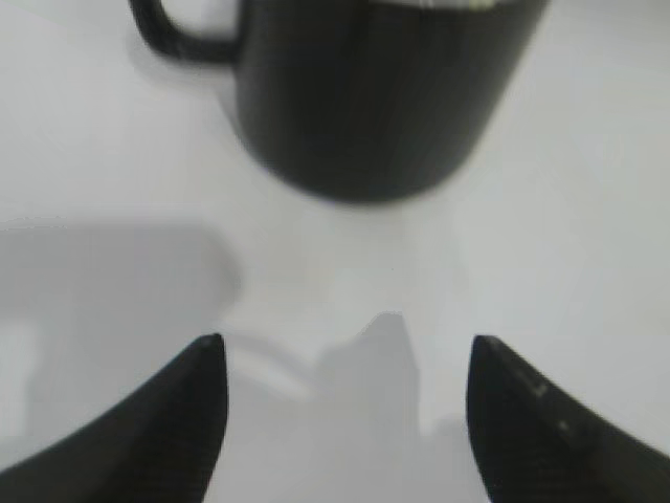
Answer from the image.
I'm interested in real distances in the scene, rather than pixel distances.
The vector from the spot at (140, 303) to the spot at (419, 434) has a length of 8.8 centimeters.
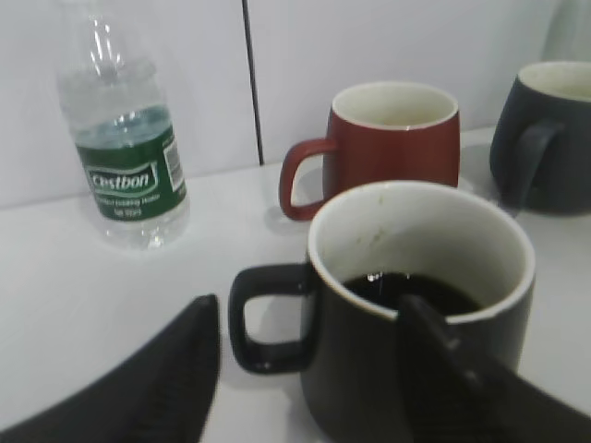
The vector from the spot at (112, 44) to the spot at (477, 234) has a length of 21.8 centimeters.
